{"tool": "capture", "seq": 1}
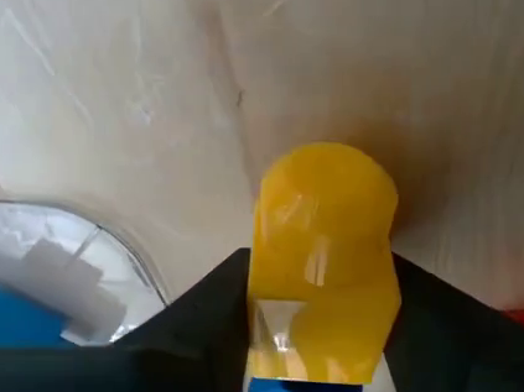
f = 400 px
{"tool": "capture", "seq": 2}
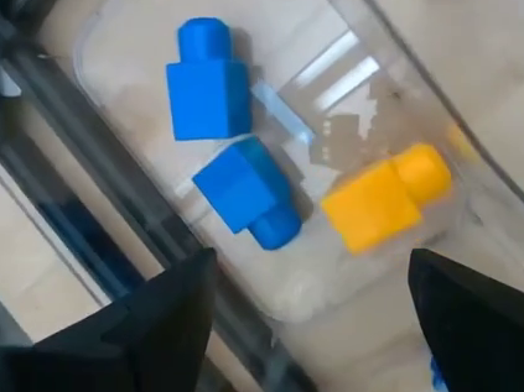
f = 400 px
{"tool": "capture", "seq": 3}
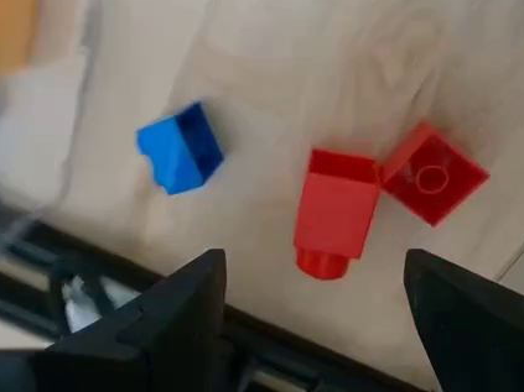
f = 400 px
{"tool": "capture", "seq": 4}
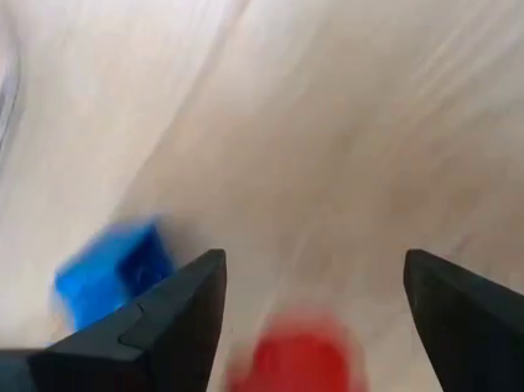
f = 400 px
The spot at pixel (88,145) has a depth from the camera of 0.130 m.
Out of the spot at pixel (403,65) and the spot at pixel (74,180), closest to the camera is the spot at pixel (403,65).
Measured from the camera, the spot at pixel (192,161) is 0.127 m away.
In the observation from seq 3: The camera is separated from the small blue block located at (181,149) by 0.172 m.
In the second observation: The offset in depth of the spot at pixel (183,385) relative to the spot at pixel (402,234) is -0.137 m.
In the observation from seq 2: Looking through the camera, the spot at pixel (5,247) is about 0.320 m away.
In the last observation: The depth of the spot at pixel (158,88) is 0.121 m.
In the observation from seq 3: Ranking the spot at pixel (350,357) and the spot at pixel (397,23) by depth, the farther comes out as the spot at pixel (350,357).
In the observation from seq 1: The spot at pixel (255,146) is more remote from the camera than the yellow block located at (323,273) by 0.023 m.
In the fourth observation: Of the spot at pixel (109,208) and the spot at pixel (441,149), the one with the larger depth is the spot at pixel (109,208).
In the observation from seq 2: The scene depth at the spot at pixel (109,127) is 0.261 m.
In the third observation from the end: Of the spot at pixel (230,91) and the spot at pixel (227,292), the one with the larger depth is the spot at pixel (227,292).
